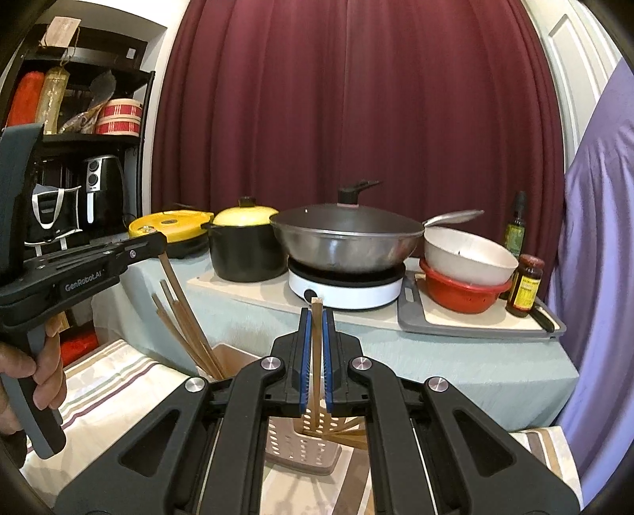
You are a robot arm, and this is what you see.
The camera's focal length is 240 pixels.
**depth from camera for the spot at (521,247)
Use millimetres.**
428 millimeters

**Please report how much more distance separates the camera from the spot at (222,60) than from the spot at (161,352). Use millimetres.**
255 millimeters

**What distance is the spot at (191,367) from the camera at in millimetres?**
493 millimeters

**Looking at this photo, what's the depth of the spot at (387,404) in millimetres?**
57 millimeters

